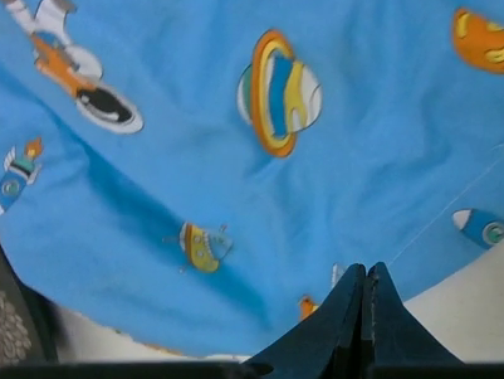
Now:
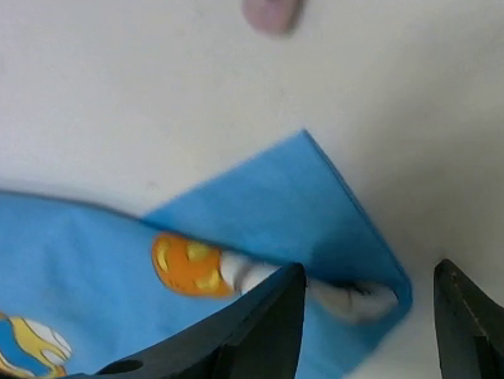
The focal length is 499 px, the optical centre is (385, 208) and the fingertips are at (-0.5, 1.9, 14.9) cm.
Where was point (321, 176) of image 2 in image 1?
out of view
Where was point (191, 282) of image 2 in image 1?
[482, 52]
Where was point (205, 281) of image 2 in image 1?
[496, 53]
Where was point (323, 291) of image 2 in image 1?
out of view
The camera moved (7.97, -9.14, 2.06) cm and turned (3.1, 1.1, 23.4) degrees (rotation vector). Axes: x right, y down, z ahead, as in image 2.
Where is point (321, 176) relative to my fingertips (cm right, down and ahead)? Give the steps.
In image 1: out of view, so can't triangulate
Depth by eye ≈ 14.6 cm
Right of the camera = (x - centre x) × depth / focal length = (321 - 385) × 14.6 / 499 = -1.9 cm
Down from the camera = (y - centre y) × depth / focal length = (176 - 208) × 14.6 / 499 = -0.9 cm
From the fingertips = (right, down, depth) - fingertips = (-1.9, -0.9, 14.6) - (-0.5, 1.9, 14.9) = (-1.4, -2.8, -0.3) cm
If I closed now, would that point be between the fingertips? no
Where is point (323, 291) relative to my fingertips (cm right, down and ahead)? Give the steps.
In image 1: out of view, so can't triangulate
Depth by eye ≈ 15.8 cm
Right of the camera = (x - centre x) × depth / focal length = (323 - 385) × 15.8 / 499 = -2.0 cm
Down from the camera = (y - centre y) × depth / focal length = (291 - 208) × 15.8 / 499 = 2.6 cm
From the fingertips = (right, down, depth) - fingertips = (-2.0, 2.6, 15.8) - (-0.5, 1.9, 14.9) = (-1.5, 0.7, 0.9) cm
If I closed now, would that point be between the fingertips? maybe
